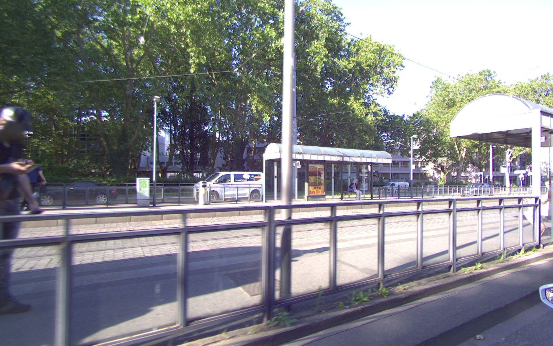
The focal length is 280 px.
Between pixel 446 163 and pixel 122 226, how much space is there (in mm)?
80672

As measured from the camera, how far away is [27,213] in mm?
2706

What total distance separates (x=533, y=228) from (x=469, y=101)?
3176mm

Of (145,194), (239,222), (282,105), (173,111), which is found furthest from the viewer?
(173,111)

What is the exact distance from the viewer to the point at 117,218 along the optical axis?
375 inches

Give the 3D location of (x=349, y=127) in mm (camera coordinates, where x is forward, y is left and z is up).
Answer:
(30424, -7640, 4850)

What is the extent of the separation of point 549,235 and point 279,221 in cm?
689

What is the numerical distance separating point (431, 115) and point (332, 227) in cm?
4962

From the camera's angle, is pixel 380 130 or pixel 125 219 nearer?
pixel 125 219

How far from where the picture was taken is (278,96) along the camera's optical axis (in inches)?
102

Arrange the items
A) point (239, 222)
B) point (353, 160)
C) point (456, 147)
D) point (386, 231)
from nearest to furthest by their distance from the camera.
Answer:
point (386, 231) < point (239, 222) < point (353, 160) < point (456, 147)

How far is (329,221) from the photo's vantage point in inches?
384

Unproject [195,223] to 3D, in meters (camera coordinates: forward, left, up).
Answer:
(9.18, 2.70, -1.51)

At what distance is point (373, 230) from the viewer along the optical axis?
6549 millimetres

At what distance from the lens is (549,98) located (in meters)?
44.5

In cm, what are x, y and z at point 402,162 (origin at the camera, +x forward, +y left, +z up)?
(7711, -3364, 329)

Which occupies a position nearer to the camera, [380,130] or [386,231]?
[386,231]

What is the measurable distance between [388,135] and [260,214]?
31.2 m

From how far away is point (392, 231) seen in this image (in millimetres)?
6401

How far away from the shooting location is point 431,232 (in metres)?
6.38

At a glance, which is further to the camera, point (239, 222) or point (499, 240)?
point (239, 222)

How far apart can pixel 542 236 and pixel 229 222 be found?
8188 millimetres

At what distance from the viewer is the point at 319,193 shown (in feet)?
56.3
